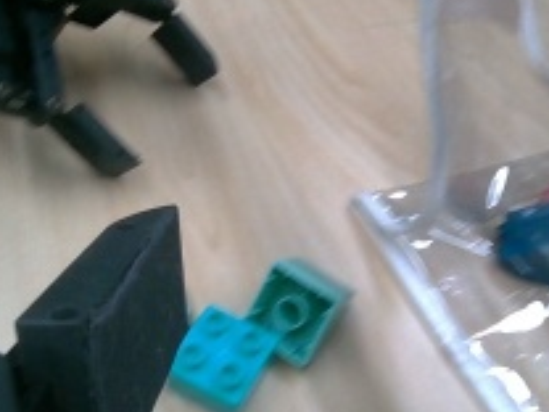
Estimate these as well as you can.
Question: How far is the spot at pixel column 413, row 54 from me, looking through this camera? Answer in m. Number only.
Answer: 0.40

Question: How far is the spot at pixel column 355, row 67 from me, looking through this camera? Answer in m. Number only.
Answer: 0.39

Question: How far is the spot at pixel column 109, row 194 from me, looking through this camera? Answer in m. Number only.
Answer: 0.29

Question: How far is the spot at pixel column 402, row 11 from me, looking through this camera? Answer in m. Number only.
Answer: 0.44

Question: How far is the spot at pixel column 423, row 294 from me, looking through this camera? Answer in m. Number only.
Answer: 0.26

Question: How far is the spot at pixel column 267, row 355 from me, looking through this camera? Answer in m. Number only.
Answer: 0.22

